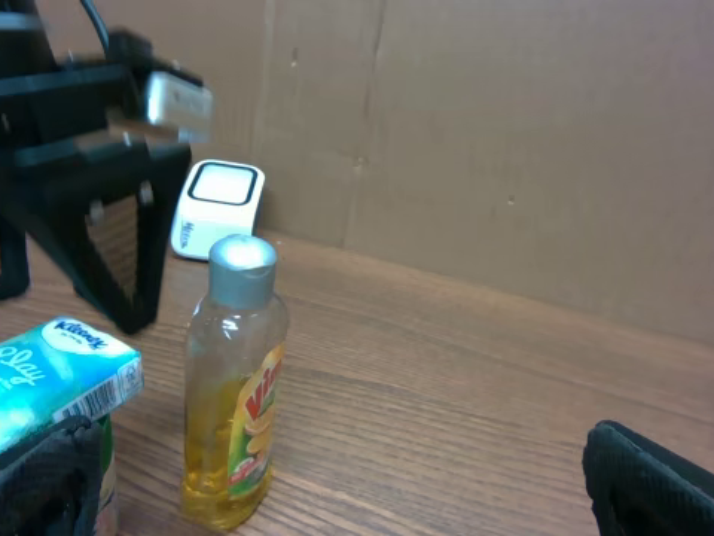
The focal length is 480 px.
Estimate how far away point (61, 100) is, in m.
0.159
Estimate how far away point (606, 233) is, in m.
0.566
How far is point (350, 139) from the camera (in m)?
0.605
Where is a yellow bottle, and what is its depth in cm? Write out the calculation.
Position in the image: (241, 317)
Opposite edges: (186, 377), (276, 387)
Apparent size = sqrt((276 - 186)^2 + (387 - 377)^2) = 91 px
True size ≈ 4.4 cm
Depth = focal length * true size / apparent size = 480 * 4.4 / 91 = 23.2 cm
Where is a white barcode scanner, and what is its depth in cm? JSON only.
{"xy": [220, 194], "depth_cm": 56.0}
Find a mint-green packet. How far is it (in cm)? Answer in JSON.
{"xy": [58, 372], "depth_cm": 17.5}
